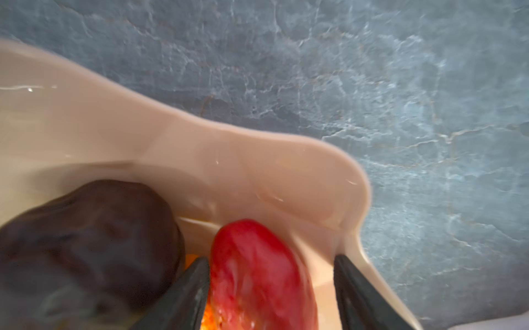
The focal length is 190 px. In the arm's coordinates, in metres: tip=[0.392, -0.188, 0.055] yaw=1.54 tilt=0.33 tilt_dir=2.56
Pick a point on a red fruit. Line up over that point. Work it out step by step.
Red fruit: pixel (258, 271)
Going straight down, the gripper lands at: (265, 269)
Offset right in the image ≈ -0.005 m
Offset up in the image ≈ 0.004 m
Image right, in the arm's axes = (cos(yaw), sin(yaw)) = (cos(1.54), sin(1.54)) = (0.031, 1.000)
Image up, in the arm's axes = (-sin(yaw), cos(yaw)) = (-1.000, 0.031)
Move = offset right × image right + offset up × image up = -0.005 × (0.031, 1.000) + 0.004 × (-1.000, 0.031) = (-0.004, -0.005) m
Target = tip + move = (0.392, -0.188) + (-0.004, -0.005) = (0.388, -0.193) m
Length of the move = √((-0.004)² + (-0.005)²) = 0.006 m
Lined up before the move (within 0.02 m)? 0.006 < 0.02, so yes
